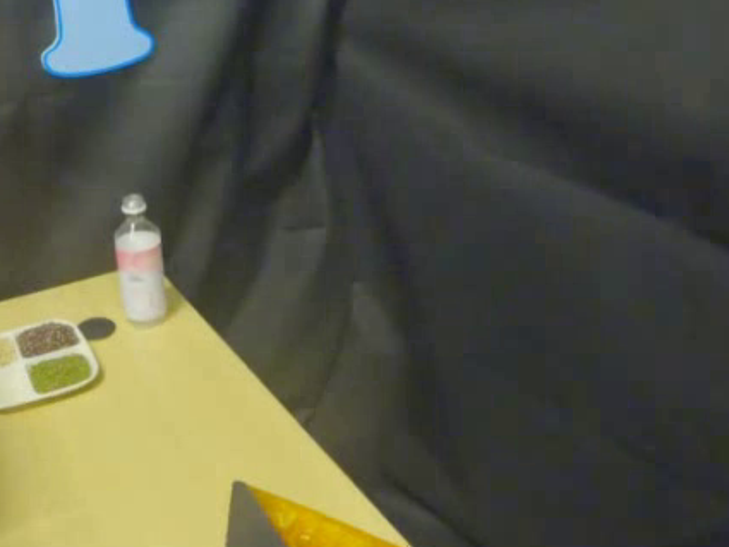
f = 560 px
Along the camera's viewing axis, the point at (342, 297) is 1064mm out.
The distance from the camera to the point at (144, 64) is 683mm.
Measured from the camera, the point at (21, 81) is 568mm away.
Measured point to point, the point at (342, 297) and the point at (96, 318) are 491mm apart.
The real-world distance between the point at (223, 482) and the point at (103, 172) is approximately 514mm.
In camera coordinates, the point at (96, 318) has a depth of 697mm.
